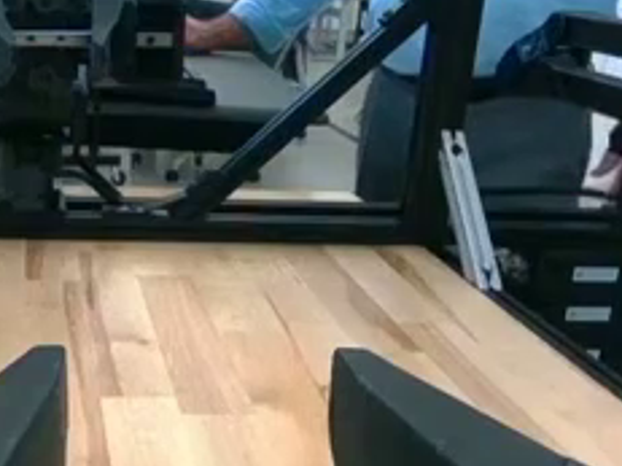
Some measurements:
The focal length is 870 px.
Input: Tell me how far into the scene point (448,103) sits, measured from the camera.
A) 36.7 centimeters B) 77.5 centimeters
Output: B) 77.5 centimeters
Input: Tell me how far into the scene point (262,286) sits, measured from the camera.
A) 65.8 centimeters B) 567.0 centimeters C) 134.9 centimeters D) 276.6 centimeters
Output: A) 65.8 centimeters
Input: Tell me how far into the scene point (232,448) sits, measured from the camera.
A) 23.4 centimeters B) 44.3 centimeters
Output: B) 44.3 centimeters
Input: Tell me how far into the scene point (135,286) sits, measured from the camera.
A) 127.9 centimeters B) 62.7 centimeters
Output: B) 62.7 centimeters
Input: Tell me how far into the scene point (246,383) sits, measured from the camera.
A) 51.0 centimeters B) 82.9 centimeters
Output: A) 51.0 centimeters
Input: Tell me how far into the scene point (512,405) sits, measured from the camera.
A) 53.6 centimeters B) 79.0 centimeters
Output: A) 53.6 centimeters
